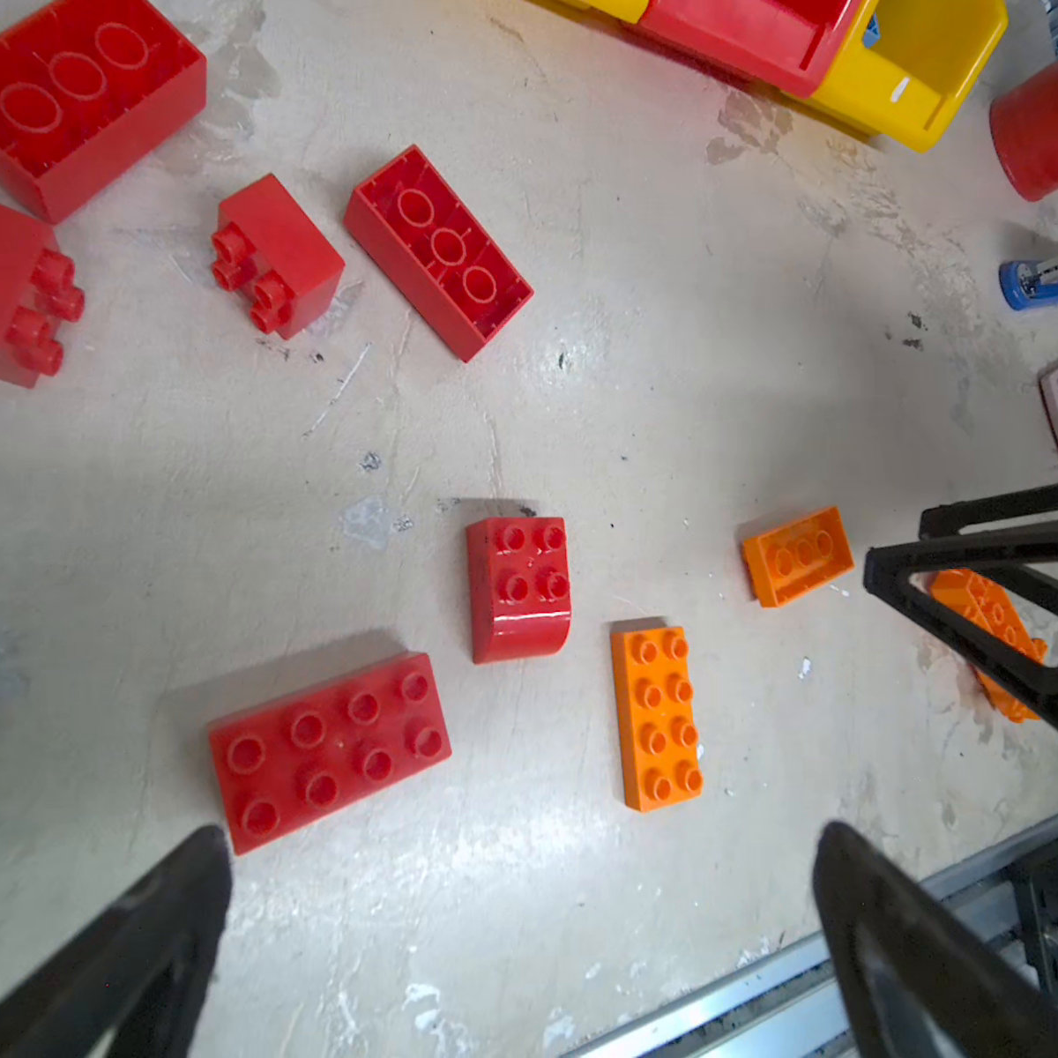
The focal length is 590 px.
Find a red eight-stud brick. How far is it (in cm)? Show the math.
Position in the image: (330, 746)
Edges: (309, 688), (350, 804)
Size in pixels = sqrt((350 - 309)^2 + (804 - 688)^2) = 123 px
Real size: about 3.4 cm
Depth = focal length * real size / size in pixels = 590 * 3.4 / 123 = 16.3 cm
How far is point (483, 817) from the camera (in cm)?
20.7
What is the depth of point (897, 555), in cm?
21.9
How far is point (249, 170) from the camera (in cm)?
20.5
